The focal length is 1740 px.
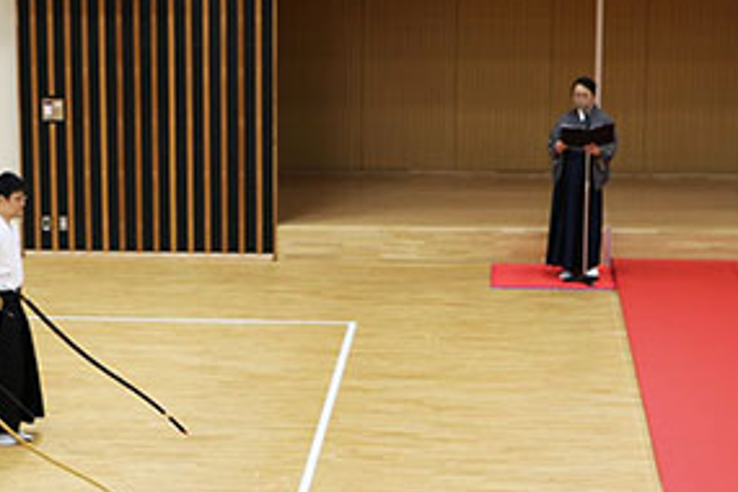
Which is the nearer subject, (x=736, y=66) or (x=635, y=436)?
(x=635, y=436)

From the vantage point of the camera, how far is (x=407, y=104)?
17.9 meters

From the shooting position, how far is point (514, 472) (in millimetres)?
9215

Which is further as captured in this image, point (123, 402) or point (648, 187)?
point (648, 187)

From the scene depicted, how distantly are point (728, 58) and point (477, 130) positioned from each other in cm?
260

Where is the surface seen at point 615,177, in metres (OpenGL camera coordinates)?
(2.47, 0.69, -17.61)

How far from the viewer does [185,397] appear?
10.5m

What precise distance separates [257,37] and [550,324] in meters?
3.81

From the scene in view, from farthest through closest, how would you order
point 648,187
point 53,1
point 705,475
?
point 648,187 > point 53,1 > point 705,475

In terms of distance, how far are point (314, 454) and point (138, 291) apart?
439 cm

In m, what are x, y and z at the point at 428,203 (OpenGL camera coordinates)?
(0.55, 0.39, -16.09)

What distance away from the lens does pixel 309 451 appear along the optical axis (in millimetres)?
9542

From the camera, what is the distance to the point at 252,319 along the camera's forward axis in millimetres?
12640

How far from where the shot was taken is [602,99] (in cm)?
1778

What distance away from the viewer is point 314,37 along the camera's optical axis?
1789 centimetres

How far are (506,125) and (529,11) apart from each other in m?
1.16

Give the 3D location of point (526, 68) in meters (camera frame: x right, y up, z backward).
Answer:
(1.60, 1.80, -17.81)

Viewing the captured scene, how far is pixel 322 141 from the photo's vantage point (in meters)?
18.0

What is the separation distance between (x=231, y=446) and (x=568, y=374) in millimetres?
2559

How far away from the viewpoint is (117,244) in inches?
586

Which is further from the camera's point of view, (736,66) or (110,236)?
(736,66)

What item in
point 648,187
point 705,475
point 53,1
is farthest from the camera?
point 648,187

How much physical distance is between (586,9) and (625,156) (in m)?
1.54
